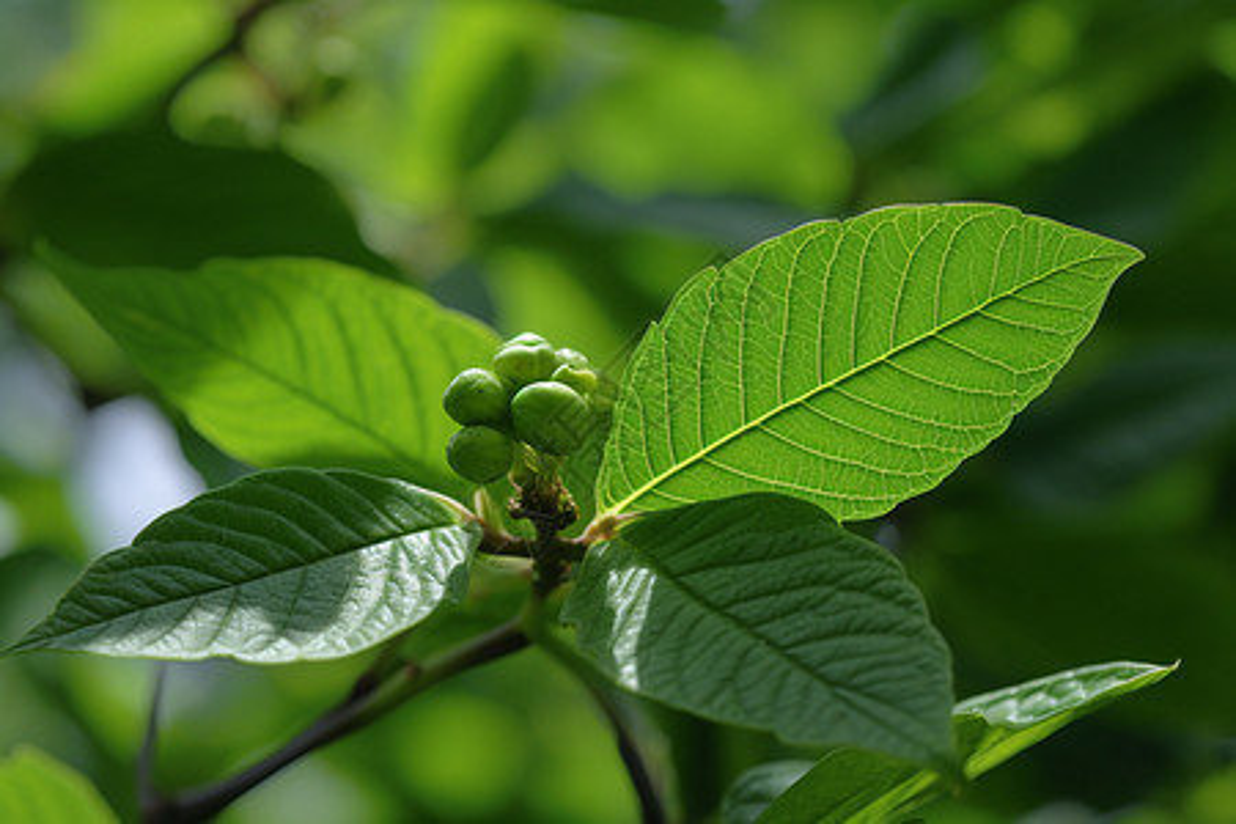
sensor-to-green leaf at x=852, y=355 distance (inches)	11.1
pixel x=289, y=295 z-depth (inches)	13.4
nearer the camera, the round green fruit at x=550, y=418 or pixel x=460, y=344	round green fruit at x=550, y=418
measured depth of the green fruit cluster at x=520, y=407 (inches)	11.2
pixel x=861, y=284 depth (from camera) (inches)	11.1
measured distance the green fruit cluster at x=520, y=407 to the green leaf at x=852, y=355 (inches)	1.6
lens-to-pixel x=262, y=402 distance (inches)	13.3
